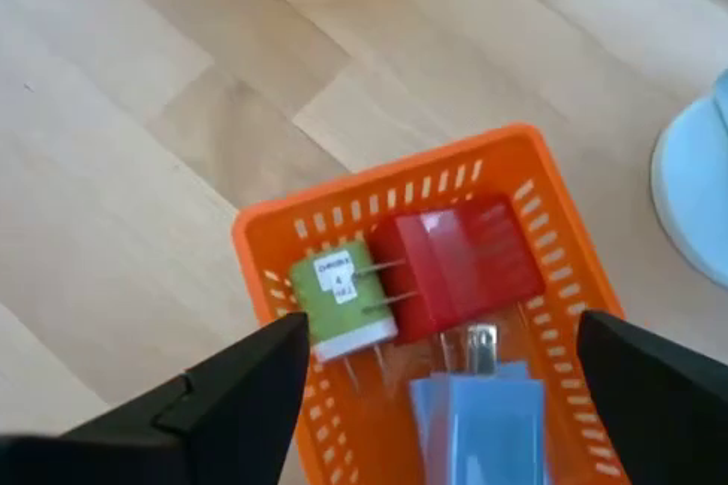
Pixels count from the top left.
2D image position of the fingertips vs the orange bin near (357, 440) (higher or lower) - Higher
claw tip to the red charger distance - 7 cm
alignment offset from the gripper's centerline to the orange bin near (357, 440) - Left by 3 cm and down by 9 cm
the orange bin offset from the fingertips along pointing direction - 6 cm
